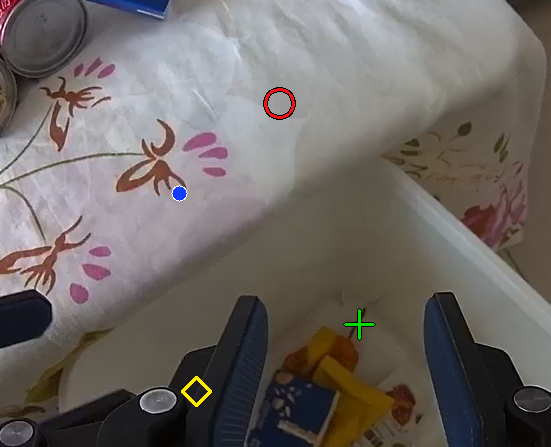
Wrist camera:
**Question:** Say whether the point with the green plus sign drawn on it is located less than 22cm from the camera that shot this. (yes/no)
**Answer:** no

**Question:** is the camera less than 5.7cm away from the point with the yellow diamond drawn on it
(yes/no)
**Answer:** no

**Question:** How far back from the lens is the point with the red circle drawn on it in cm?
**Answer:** 21.7cm

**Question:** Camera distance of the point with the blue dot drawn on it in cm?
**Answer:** 20.5cm

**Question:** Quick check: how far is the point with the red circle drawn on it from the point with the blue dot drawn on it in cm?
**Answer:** 6.0cm

